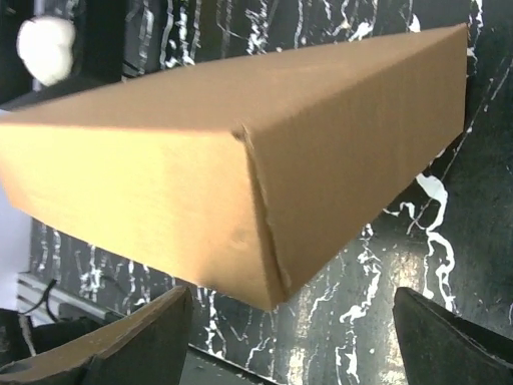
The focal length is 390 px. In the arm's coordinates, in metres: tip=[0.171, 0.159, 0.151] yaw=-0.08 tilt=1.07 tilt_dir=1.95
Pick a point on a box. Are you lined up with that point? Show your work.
Box: at (228, 173)
Going straight down, the gripper lands at: (291, 295)
Error right in the picture ≈ 0.015 m, ignoring height (the point only appears left of the landing spot because of the viewpoint)
Error up in the picture ≈ 0.037 m
Picture right, in the arm's axes = (cos(yaw), sin(yaw)) = (cos(-0.08), sin(-0.08)) = (0.997, -0.080)
Picture up, in the arm's axes = (-sin(yaw), cos(yaw)) = (0.080, 0.997)
Move = error right · picture right + error up · picture up = 0.015 · (0.997, -0.080) + 0.037 · (0.080, 0.997) = (0.018, 0.036) m
Target = tip + move = (0.171, 0.159) + (0.018, 0.036) = (0.189, 0.195) m
Length of the move = √(0.018² + 0.036²) = 0.040 m
Lined up (within 0.02 m)? 0.040 ≥ 0.02, so no
